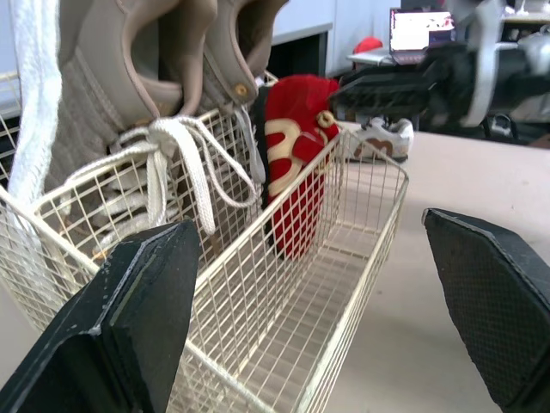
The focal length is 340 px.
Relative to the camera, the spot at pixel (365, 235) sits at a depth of 409 mm.
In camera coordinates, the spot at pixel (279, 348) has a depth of 280 mm.
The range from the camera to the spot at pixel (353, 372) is 267 mm.
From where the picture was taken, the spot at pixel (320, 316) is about 311 mm away.
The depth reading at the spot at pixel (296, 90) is 284 mm.
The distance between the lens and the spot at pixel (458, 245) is 82 mm.
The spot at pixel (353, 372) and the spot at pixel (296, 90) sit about 234 mm from each other.
